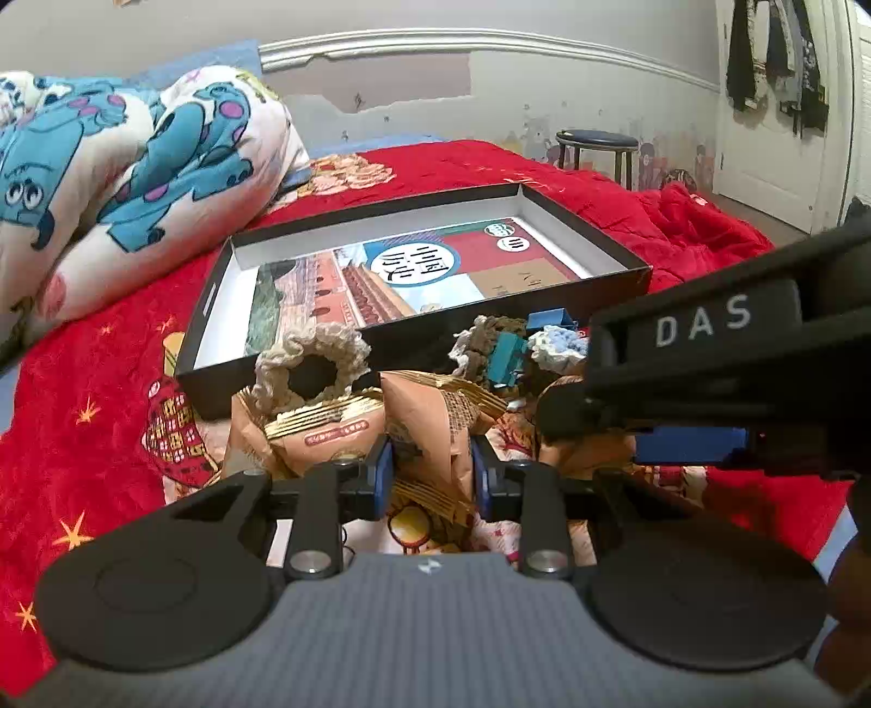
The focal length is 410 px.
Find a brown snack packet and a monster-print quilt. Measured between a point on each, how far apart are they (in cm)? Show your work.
Brown snack packet: at (430, 419), depth: about 14.1 cm
Monster-print quilt: at (122, 180), depth: about 37.1 cm
Offset in the image plane: about 45.4 cm
Depth offset = 37.1 - 14.1 = 23.0 cm
Straight-line distance = sqrt(offset in the image plane^2 + depth offset^2) = sqrt(45.4^2 + 23.0^2) = 50.9 cm
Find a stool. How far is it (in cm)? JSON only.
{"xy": [621, 144], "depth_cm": 113.8}
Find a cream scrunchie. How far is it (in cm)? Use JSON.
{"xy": [337, 342], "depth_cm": 20.3}
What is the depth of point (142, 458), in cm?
19.8
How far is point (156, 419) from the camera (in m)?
0.228
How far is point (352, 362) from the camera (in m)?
0.216
